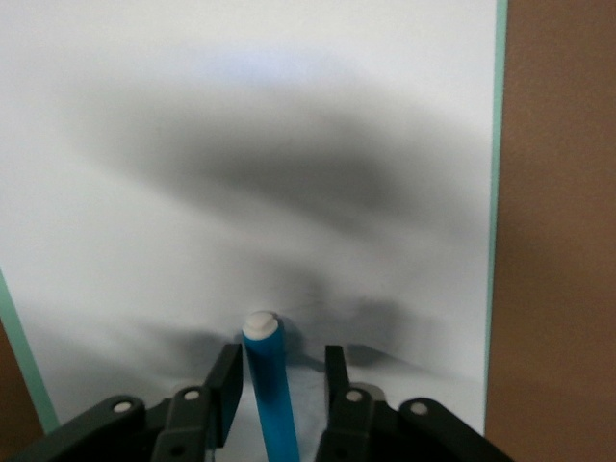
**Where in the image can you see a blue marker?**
268,395

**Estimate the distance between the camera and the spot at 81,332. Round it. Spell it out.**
seventeen centimetres

